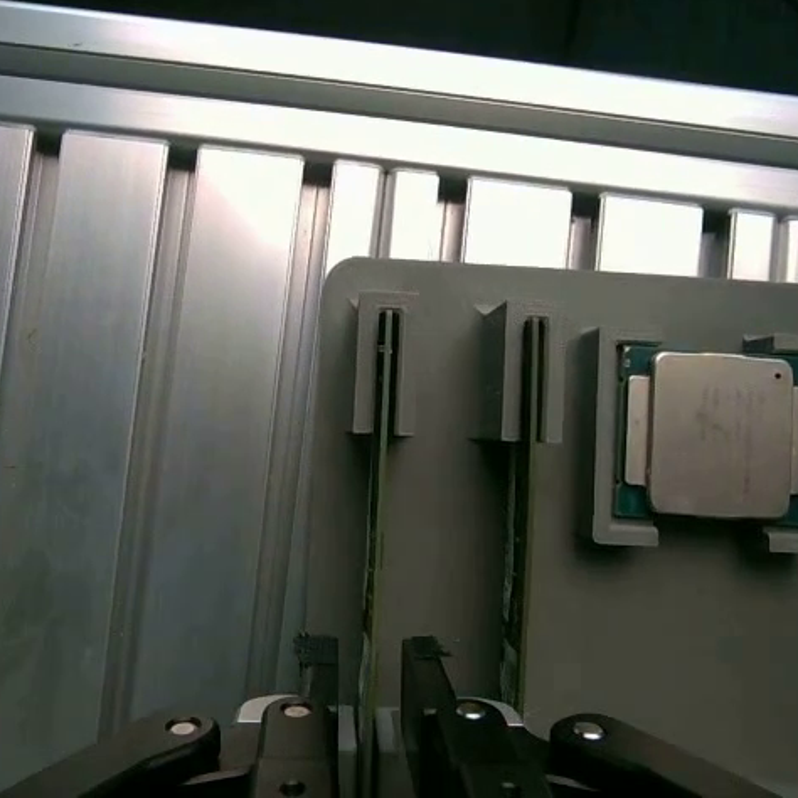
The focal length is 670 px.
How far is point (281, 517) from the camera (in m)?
0.188
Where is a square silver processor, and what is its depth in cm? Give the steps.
Pixel: (721, 406)
Edges: (718, 517), (724, 354)
Span in the image = sqrt((724 - 718)^2 + (517 - 354)^2) = 163 px
Actual span ≈ 4.3 cm
Depth = focal length * actual span / span in the image = 670 * 4.3 / 163 = 17.7 cm
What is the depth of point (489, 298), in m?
0.186
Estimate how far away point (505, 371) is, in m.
0.165
